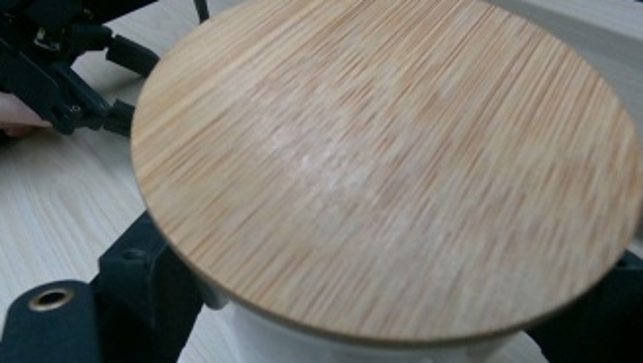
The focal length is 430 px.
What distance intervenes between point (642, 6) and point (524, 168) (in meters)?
0.498

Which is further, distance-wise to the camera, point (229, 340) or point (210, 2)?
point (210, 2)

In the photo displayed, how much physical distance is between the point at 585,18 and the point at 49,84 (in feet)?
1.534

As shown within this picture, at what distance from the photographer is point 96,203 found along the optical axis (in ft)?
0.940

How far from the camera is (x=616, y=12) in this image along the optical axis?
1.390 ft

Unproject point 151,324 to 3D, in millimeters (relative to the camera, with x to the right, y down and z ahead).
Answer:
(-28, 24, 70)

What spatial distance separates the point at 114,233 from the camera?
269mm

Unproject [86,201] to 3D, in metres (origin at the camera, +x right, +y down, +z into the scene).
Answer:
(-0.162, 0.014, 0.288)

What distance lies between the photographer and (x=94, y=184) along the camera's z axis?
0.980ft

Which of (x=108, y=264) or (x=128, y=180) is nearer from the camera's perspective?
(x=108, y=264)

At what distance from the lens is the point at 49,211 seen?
0.284 m

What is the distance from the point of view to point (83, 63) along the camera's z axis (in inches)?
15.87

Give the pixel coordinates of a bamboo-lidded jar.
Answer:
(385,153)

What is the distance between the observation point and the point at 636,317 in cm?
7.0

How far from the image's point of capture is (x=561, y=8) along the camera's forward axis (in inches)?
17.07

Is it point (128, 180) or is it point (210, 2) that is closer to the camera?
point (128, 180)

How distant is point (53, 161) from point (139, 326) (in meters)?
0.303

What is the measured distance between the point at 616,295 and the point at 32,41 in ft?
1.085
